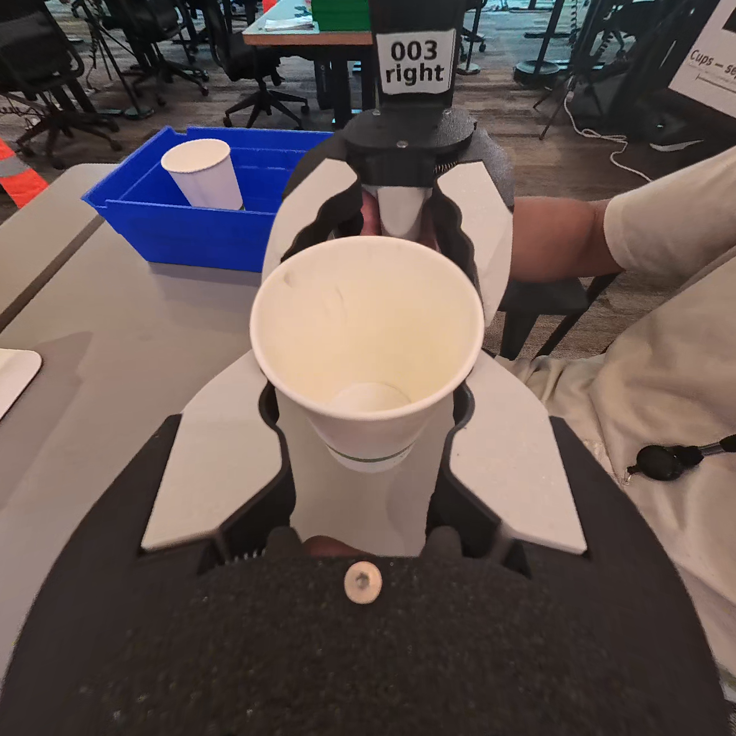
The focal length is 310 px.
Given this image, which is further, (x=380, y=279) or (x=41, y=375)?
(x=41, y=375)

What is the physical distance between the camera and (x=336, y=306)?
0.153 m

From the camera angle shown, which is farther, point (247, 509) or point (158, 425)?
point (158, 425)

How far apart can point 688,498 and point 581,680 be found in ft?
1.123

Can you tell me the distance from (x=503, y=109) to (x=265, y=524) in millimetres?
3470

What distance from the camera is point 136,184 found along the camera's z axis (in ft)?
1.446

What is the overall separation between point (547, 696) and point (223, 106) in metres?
3.725

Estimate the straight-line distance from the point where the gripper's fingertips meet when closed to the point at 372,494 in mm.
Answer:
187

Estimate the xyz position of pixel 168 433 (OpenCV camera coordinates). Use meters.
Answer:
(-0.053, 0.017, 0.081)

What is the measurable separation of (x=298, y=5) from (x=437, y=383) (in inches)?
87.20

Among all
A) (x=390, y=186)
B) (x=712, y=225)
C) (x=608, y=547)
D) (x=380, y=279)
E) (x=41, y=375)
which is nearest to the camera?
(x=608, y=547)

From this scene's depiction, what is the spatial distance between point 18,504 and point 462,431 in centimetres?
42.0

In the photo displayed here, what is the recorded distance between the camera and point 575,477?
70 millimetres

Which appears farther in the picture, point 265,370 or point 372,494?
point 372,494

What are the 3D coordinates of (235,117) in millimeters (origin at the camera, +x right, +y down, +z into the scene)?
(-1089, -2067, 2547)

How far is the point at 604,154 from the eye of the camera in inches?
81.83

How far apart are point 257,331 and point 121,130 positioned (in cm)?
361.5

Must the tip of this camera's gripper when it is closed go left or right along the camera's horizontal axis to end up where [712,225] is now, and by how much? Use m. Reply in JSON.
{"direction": "right", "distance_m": 0.338}

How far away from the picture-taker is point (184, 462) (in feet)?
0.241

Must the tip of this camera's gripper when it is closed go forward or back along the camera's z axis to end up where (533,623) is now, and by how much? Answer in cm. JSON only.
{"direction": "back", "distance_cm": 9.9}

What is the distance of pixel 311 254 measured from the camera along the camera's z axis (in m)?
0.136

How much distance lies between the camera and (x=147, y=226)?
39.9 cm

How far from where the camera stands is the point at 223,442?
0.079 m

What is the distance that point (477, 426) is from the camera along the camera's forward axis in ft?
0.275

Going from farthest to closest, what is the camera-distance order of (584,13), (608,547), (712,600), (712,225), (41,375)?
(584,13)
(41,375)
(712,225)
(712,600)
(608,547)

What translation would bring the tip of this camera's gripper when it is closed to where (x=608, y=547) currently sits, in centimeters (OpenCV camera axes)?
(4.6, 4.3, -8.6)

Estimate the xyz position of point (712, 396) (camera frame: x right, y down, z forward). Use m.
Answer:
(0.299, 0.025, 0.269)
